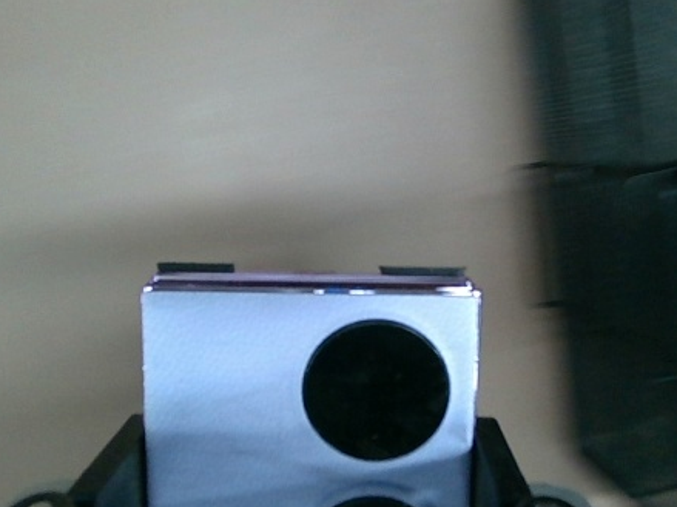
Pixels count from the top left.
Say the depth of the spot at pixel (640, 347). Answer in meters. 0.292 meters.
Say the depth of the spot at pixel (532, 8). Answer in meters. 0.353 meters.
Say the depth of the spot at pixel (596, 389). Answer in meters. 0.352 meters.
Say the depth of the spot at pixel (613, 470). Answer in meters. 0.354 meters.
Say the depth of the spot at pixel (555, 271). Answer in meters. 0.375 meters.
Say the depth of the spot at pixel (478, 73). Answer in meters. 0.354 meters.
